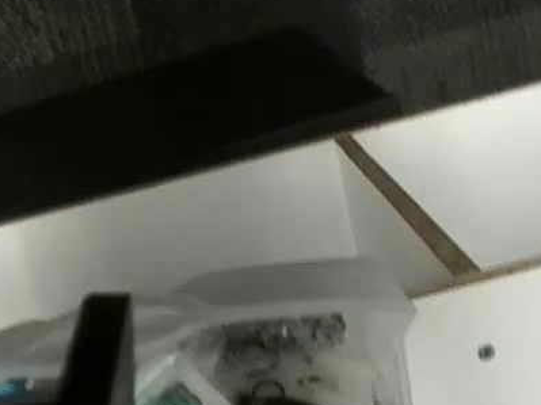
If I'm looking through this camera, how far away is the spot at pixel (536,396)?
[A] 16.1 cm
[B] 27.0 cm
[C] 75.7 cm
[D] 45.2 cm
D
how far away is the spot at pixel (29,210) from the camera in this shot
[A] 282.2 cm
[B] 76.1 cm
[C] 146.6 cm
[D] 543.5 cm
B
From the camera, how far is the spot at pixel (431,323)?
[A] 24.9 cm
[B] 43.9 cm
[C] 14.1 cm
B
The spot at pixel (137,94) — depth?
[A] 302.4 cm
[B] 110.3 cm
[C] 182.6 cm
B
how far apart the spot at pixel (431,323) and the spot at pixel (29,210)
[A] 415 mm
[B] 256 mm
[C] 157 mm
A
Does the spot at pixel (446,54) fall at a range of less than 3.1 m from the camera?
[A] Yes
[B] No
A
